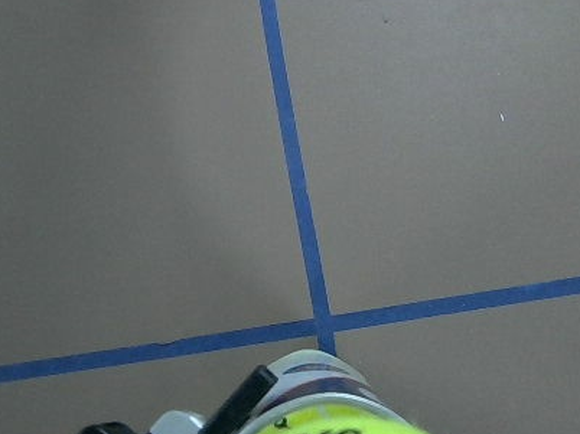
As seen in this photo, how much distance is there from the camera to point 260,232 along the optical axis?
1.357ft

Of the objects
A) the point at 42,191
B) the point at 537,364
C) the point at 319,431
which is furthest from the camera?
the point at 42,191

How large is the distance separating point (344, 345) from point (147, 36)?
23.6 centimetres

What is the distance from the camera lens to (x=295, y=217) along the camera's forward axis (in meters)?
0.41

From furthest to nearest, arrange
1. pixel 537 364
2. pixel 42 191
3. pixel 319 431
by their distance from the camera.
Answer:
pixel 42 191, pixel 537 364, pixel 319 431

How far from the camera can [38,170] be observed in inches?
16.79

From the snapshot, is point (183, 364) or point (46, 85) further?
point (46, 85)

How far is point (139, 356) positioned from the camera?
0.41 m

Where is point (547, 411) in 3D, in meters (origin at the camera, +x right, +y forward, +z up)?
(0.151, 0.390, -0.114)

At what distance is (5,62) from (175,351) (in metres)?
0.22

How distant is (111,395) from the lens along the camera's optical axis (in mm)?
403

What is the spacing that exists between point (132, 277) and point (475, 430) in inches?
8.87

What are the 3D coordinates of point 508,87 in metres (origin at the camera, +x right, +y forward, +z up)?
(0.138, 0.420, 0.082)

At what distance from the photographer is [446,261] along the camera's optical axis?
1.331ft

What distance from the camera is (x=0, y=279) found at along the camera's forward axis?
41.7cm

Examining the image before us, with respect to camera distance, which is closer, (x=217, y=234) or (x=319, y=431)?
(x=319, y=431)

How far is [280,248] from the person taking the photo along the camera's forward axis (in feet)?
1.35

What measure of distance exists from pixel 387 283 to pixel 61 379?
0.21 metres

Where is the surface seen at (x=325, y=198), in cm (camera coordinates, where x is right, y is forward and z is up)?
(2.2, 41.5, 1.2)

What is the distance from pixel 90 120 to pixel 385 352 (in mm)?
238

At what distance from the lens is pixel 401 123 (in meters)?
0.42

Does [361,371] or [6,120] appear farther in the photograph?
[6,120]

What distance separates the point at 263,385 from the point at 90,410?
0.771 feet
